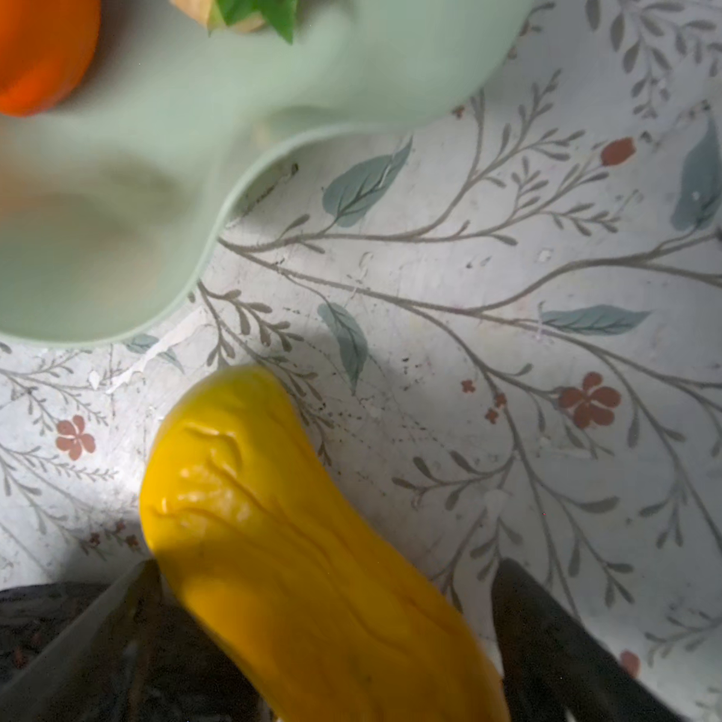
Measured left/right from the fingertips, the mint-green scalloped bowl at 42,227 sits 6 cm left.
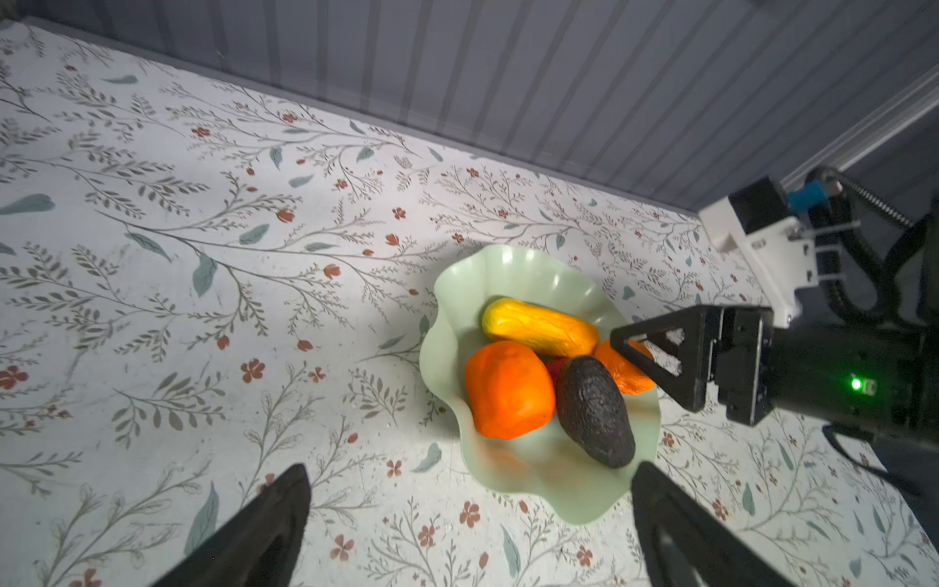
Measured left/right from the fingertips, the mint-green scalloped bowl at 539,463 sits 6 cm right.
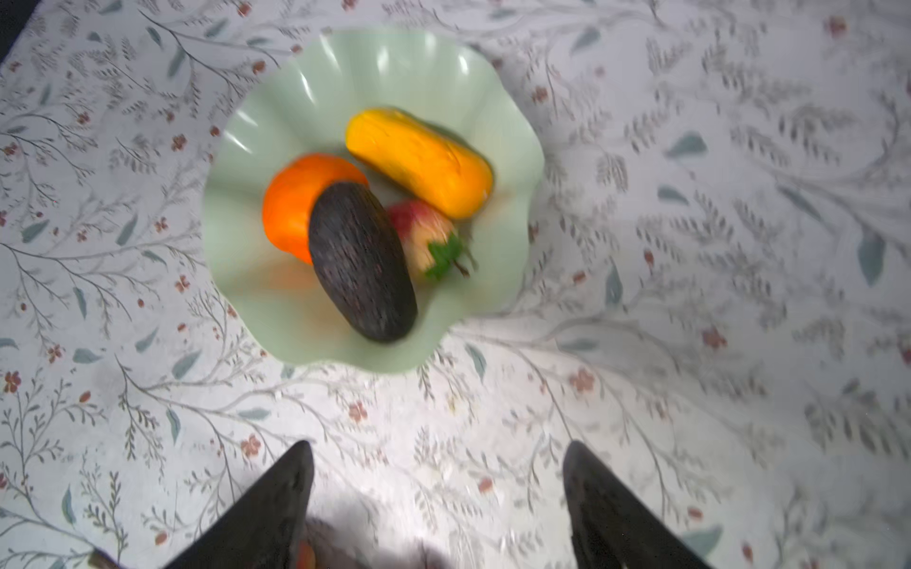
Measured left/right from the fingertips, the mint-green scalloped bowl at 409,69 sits 2 cm left.
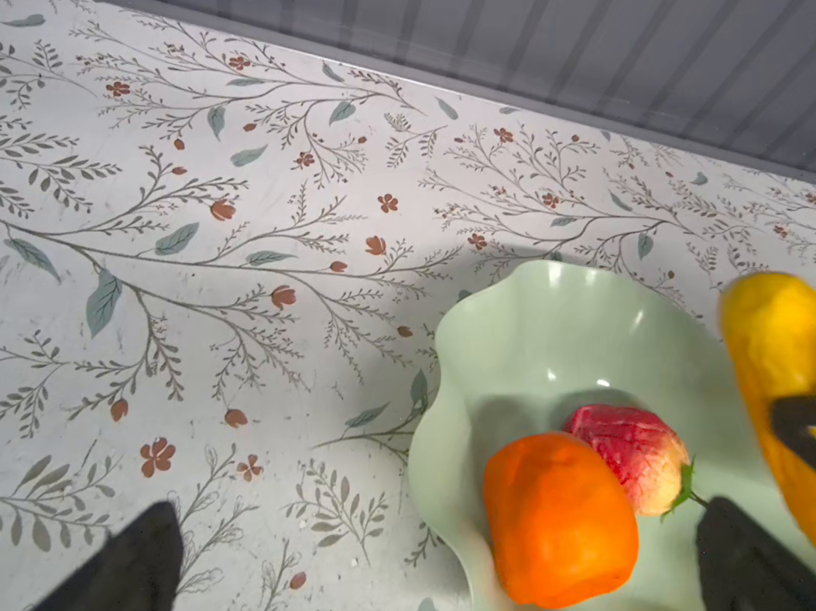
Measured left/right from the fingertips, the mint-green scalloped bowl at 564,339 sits 8 cm right.
